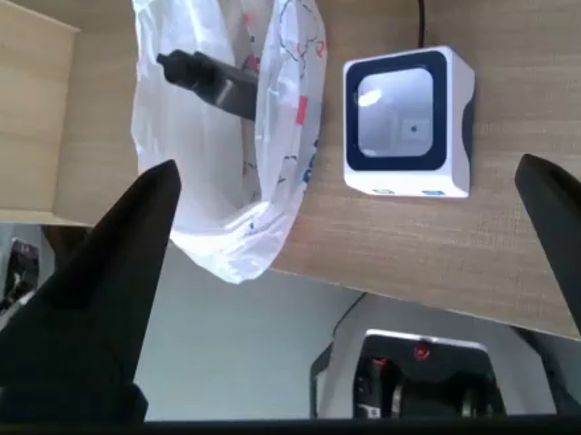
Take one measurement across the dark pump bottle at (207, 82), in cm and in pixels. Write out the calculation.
Real span ≈ 3.8 cm
Endpoints: (201, 99), (217, 61)
Apparent span = sqrt((217 - 201)^2 + (99 - 61)^2) = 41 px
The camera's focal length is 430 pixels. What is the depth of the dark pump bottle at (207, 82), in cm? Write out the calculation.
Distance = focal length * real span / apparent span = 430 * 3.8 / 41 = 39.9 cm
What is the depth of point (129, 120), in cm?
60.9
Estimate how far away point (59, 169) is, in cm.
71.8
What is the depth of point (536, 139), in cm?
33.1
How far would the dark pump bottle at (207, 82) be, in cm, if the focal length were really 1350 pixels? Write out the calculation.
Distance = focal length * real span / apparent span = 1350 * 3.8 / 41 = 125.1 cm
